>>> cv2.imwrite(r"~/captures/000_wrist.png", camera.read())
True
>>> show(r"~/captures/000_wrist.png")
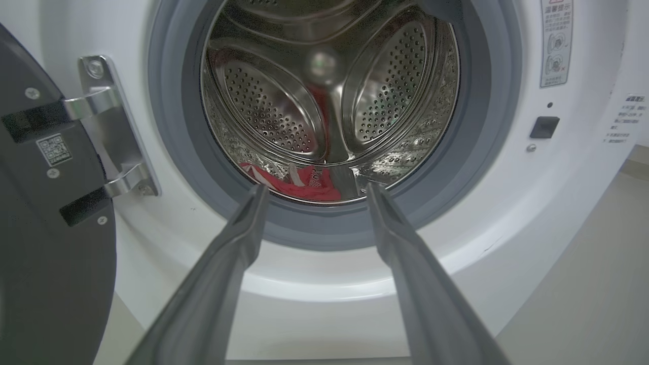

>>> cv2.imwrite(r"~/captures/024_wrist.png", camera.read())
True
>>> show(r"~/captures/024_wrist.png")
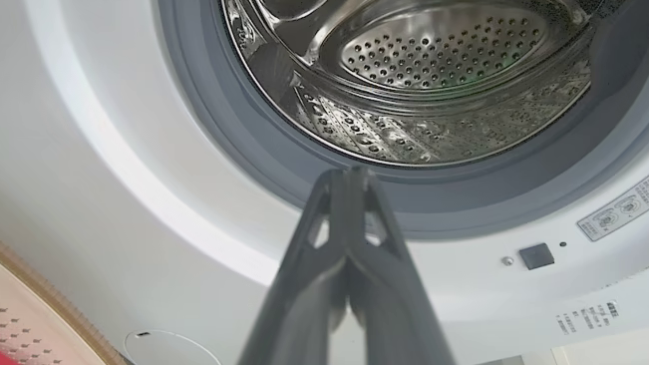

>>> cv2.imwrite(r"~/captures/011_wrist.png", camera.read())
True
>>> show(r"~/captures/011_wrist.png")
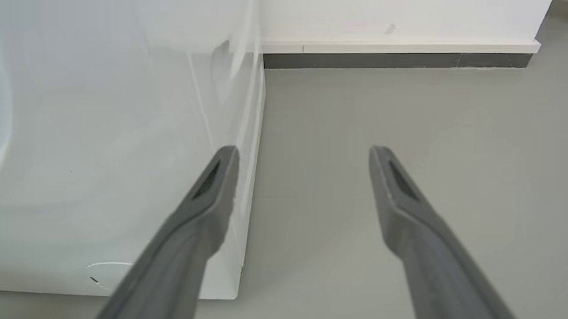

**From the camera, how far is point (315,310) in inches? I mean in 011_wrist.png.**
18.0 inches

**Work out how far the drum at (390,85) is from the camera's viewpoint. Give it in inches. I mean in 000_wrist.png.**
24.1 inches

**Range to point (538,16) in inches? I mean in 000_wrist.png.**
7.5 inches

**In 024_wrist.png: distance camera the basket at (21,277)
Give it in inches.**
15.6 inches

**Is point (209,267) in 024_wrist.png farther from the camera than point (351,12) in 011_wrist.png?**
no

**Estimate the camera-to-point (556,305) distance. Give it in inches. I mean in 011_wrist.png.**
17.4 inches

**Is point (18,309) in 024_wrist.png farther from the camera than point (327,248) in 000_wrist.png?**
yes

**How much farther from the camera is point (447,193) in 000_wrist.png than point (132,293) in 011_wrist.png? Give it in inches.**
8.5 inches

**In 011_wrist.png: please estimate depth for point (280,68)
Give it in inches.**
34.2 inches

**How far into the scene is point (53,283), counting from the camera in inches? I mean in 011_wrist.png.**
16.6 inches

